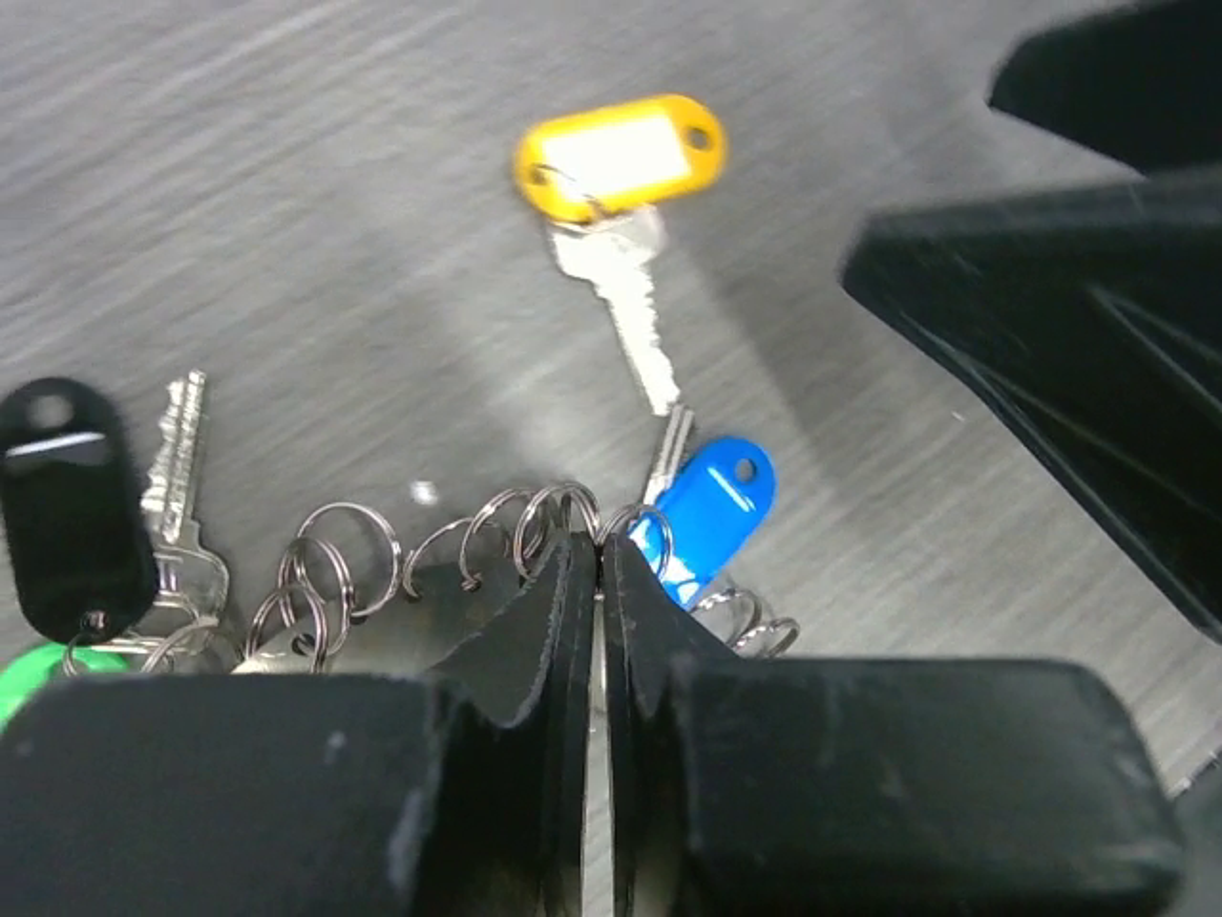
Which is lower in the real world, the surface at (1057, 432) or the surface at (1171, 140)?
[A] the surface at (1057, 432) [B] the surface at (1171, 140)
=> [B]
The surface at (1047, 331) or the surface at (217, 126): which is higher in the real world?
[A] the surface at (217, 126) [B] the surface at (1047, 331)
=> [B]
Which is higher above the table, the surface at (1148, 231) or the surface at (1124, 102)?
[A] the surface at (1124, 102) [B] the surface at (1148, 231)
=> [B]
